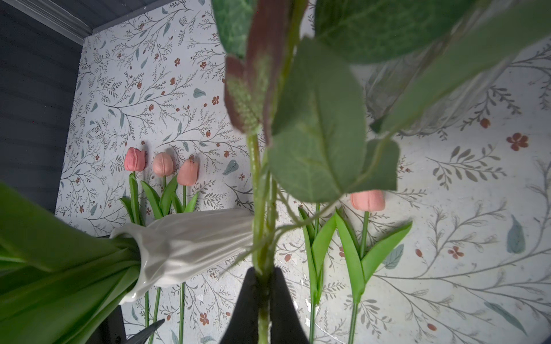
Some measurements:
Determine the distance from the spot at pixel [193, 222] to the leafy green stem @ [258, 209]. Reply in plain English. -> The direct distance between the spot at pixel [193, 222] and the leafy green stem @ [258, 209] works out to 4.8 inches.
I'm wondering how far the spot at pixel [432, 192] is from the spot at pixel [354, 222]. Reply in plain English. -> A straight line from the spot at pixel [354, 222] to the spot at pixel [432, 192] would be 3.6 inches long.
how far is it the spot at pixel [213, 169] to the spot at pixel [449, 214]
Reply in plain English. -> The estimated distance from the spot at pixel [449, 214] to the spot at pixel [213, 169] is 13.0 inches.
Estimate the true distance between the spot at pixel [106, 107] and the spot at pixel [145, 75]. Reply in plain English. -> The spot at pixel [106, 107] and the spot at pixel [145, 75] are 5.8 inches apart.
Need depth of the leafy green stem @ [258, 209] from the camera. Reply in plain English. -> The depth of the leafy green stem @ [258, 209] is 3.5 inches.
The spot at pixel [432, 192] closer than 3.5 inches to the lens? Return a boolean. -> False
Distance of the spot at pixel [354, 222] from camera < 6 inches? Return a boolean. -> False
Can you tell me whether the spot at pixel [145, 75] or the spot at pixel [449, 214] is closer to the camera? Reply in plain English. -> Checking the spot at pixel [145, 75] against the spot at pixel [449, 214], the one with less depth is the spot at pixel [449, 214].
